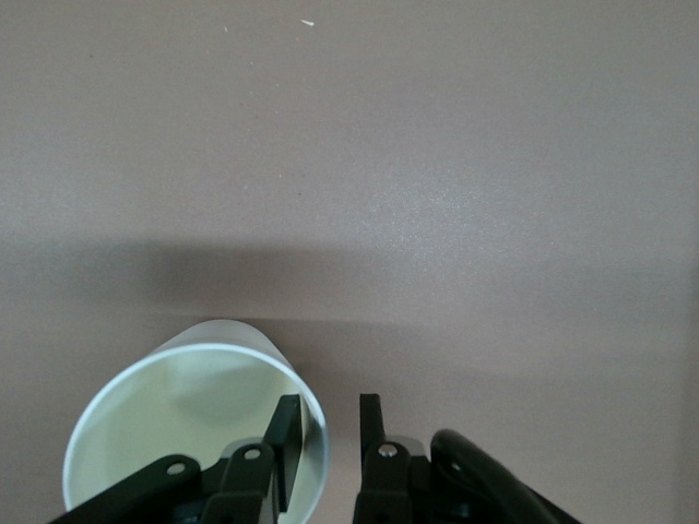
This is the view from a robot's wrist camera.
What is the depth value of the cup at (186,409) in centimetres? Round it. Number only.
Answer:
20
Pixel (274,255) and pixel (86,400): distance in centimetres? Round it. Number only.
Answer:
11
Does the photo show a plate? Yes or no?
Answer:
No
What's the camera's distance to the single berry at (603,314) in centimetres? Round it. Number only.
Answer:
No single berry in view
